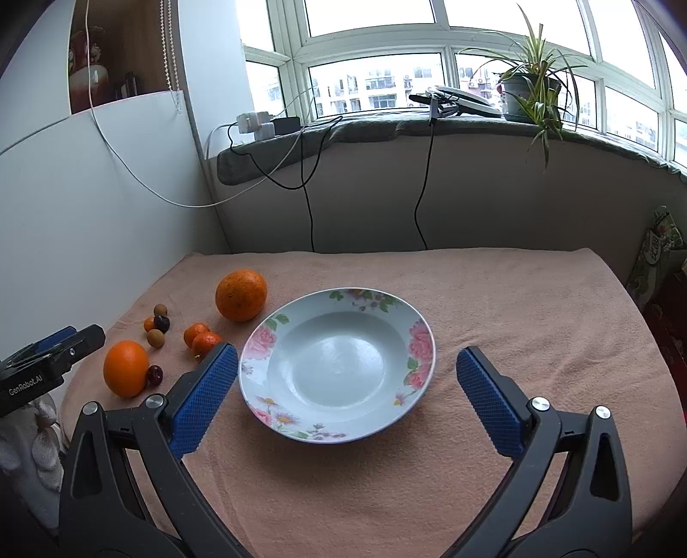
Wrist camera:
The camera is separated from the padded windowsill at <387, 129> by 429 millimeters.
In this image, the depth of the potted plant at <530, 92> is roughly 295 millimeters.
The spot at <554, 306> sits 246 millimeters from the camera.
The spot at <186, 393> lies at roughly 68 millimeters from the camera.
